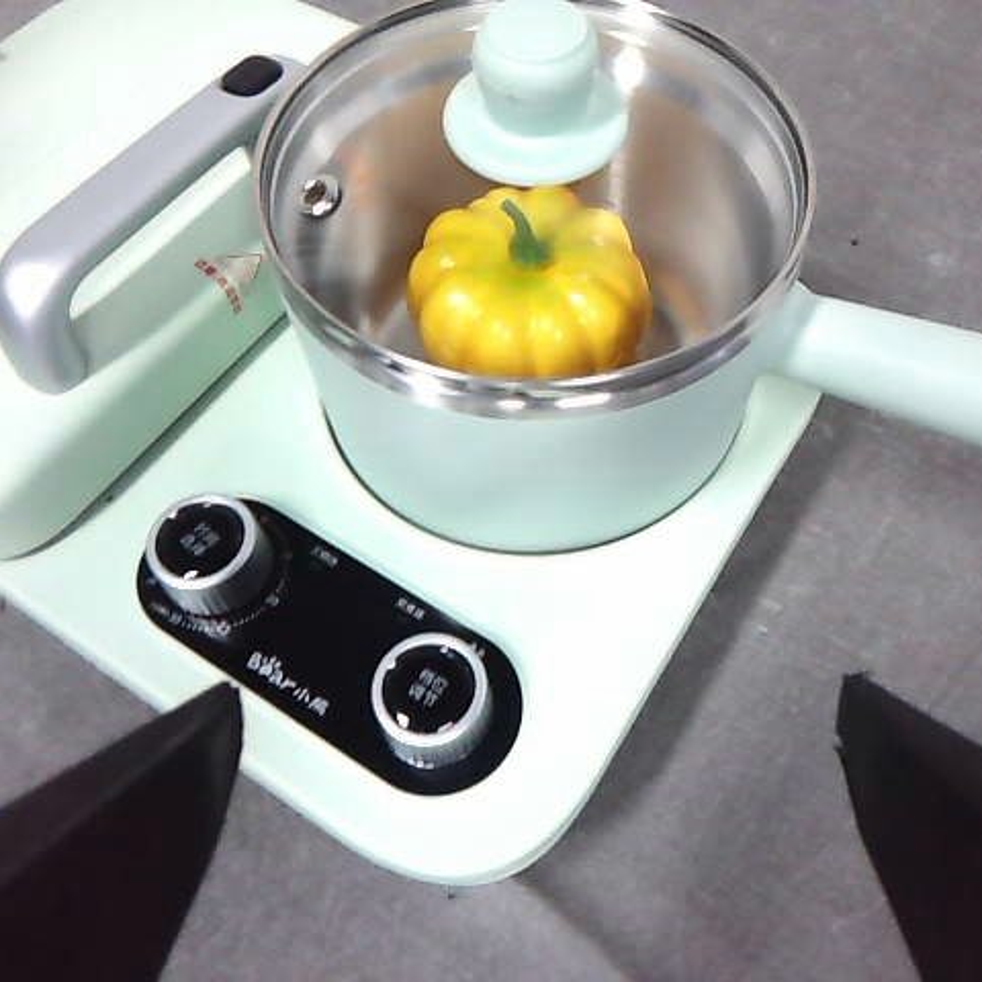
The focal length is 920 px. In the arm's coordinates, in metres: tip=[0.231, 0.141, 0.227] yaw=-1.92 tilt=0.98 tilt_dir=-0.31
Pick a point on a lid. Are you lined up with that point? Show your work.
Lid: pixel (534, 93)
Where the gripper would land if lowered vertically: (573, 953)
Gap right in the image: about -0.003 m
Gap up in the image: about 0.160 m
Image right, in the arm's axes = (cos(yaw), sin(yaw)) = (cos(-1.92), sin(-1.92)) = (-0.342, -0.940)
Image up, in the arm's axes = (-sin(yaw), cos(yaw)) = (0.940, -0.342)
Move = gap right * image right + gap up * image up = -0.003 * (-0.342, -0.940) + 0.160 * (0.940, -0.342) = (0.151, -0.052) m
Goal = tip + move = (0.231, 0.141) + (0.151, -0.052) = (0.382, 0.089) m
Distance to move = sqrt(0.151^2 + (-0.052)^2) = 0.160 m
Lined up (within 0.02 m)? 0.160 >= 0.02, so no
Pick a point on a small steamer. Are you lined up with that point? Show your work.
Small steamer: pixel (543, 440)
Where the gripper would land if lowered vertically: (573, 953)
Gap right in the image: about -0.003 m
Gap up in the image: about 0.102 m
Image right, in the arm's axes = (cos(yaw), sin(yaw)) = (cos(-1.92), sin(-1.92)) = (-0.342, -0.940)
Image up, in the arm's axes = (-sin(yaw), cos(yaw)) = (0.940, -0.342)
Move = gap right * image right + gap up * image up = -0.003 * (-0.342, -0.940) + 0.102 * (0.940, -0.342) = (0.097, -0.032) m
Goal = tip + move = (0.231, 0.141) + (0.097, -0.032) = (0.328, 0.109) m
Distance to move = sqrt(0.097^2 + (-0.032)^2) = 0.102 m
Lined up (within 0.02 m)? 0.102 >= 0.02, so no
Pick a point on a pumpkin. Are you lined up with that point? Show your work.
Pumpkin: pixel (530, 285)
Where the gripper would land if lowered vertically: (573, 953)
Gap right in the image: about -0.008 m
Gap up in the image: about 0.173 m
Image right, in the arm's axes = (cos(yaw), sin(yaw)) = (cos(-1.92), sin(-1.92)) = (-0.342, -0.940)
Image up, in the arm's axes = (-sin(yaw), cos(yaw)) = (0.940, -0.342)
Move = gap right * image right + gap up * image up = -0.008 * (-0.342, -0.940) + 0.173 * (0.940, -0.342) = (0.165, -0.052) m
Goal = tip + move = (0.231, 0.141) + (0.165, -0.052) = (0.396, 0.089) m
Distance to move = sqrt(0.165^2 + (-0.052)^2) = 0.173 m
Lined up (within 0.02 m)? 0.173 >= 0.02, so no
